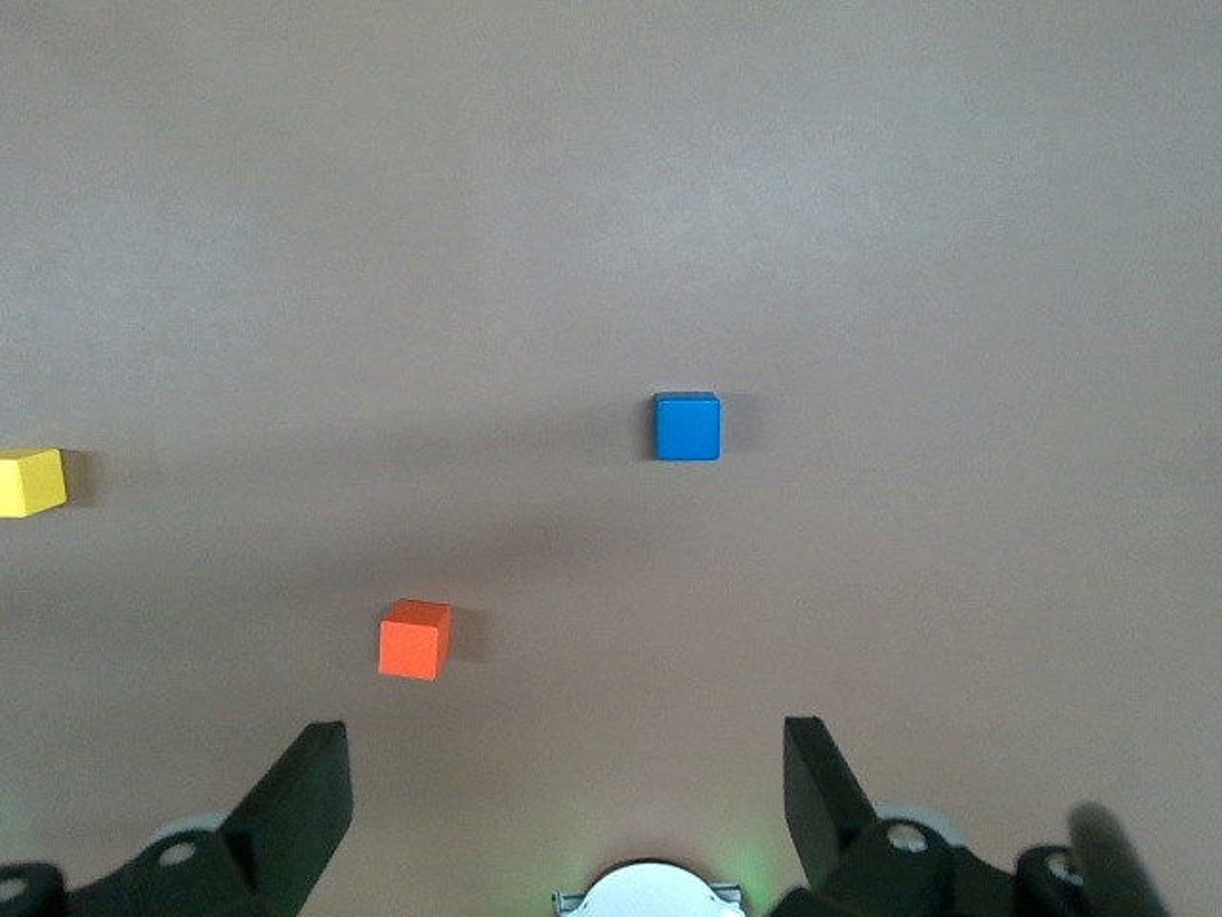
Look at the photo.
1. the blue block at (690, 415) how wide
4.8 cm
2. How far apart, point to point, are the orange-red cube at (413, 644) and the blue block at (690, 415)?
Just about 30.3 cm.
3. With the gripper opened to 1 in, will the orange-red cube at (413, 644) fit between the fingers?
No.
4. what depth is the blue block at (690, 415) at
About 58.3 cm.
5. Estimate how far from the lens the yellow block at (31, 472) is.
It's 61.4 cm away.
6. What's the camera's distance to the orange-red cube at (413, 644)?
62.7 cm, roughly.
